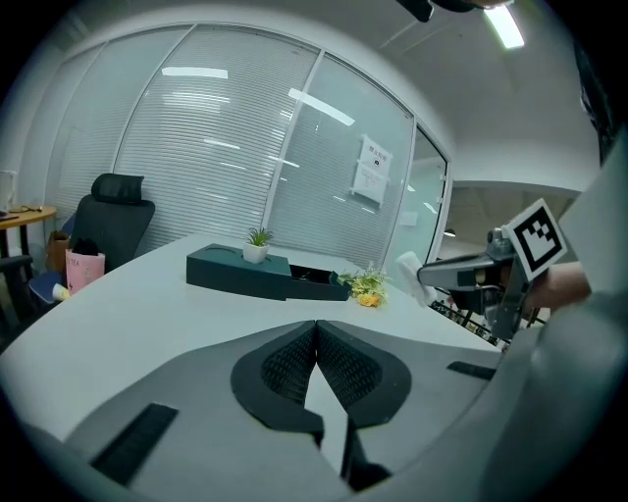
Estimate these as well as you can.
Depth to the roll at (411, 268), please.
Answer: 19.2 cm
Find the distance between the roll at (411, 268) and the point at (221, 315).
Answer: 32.8 cm
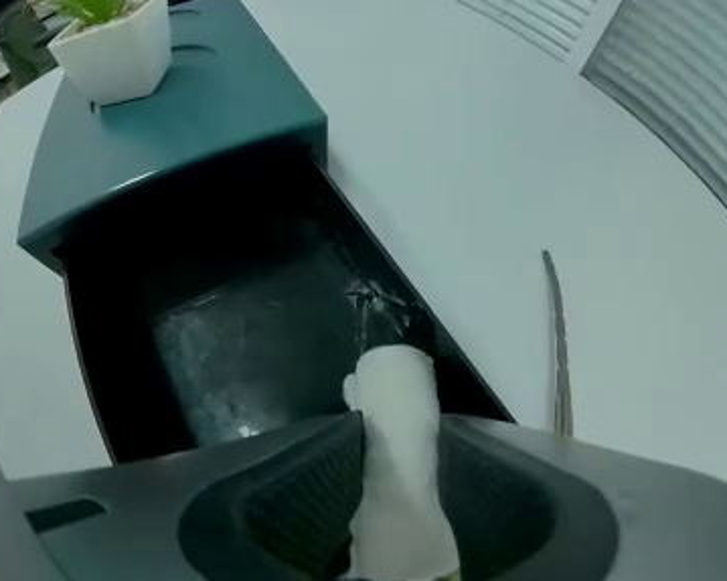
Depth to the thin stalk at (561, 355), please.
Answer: 16.6 cm
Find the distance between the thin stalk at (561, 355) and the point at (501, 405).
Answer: 9.0 cm
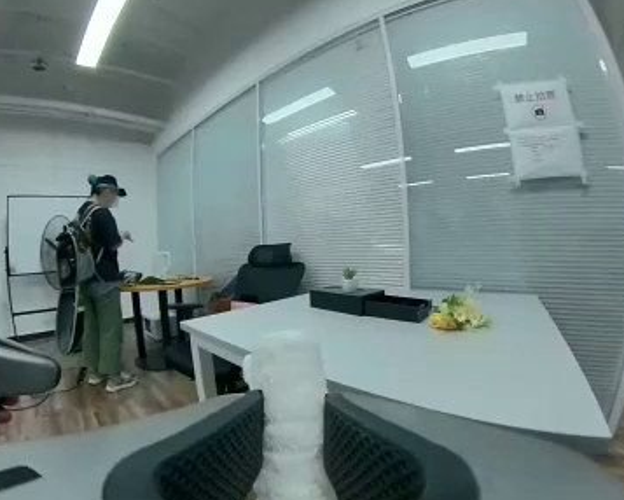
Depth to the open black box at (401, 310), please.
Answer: 78.7 cm
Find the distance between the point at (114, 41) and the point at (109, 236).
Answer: 289.8 cm
